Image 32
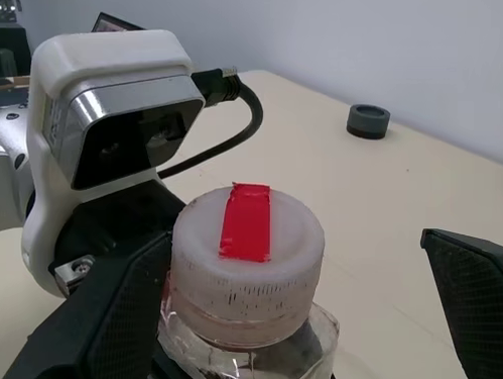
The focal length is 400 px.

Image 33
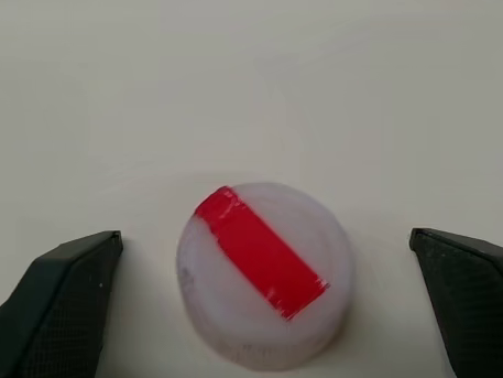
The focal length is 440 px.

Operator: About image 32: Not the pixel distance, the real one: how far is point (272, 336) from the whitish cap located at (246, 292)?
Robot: About 2.0 cm.
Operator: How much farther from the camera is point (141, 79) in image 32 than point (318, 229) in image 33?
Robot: 3.3 cm.
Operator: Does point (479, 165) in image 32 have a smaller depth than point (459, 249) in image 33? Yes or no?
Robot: No.
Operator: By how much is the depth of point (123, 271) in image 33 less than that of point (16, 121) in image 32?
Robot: 11.4 cm.
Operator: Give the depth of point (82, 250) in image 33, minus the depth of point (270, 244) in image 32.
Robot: -2.7 cm.
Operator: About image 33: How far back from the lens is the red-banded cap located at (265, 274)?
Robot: About 8.4 cm.
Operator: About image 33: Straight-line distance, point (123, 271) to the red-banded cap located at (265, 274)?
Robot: About 3.4 cm.
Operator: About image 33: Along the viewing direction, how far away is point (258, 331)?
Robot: About 8.1 cm.
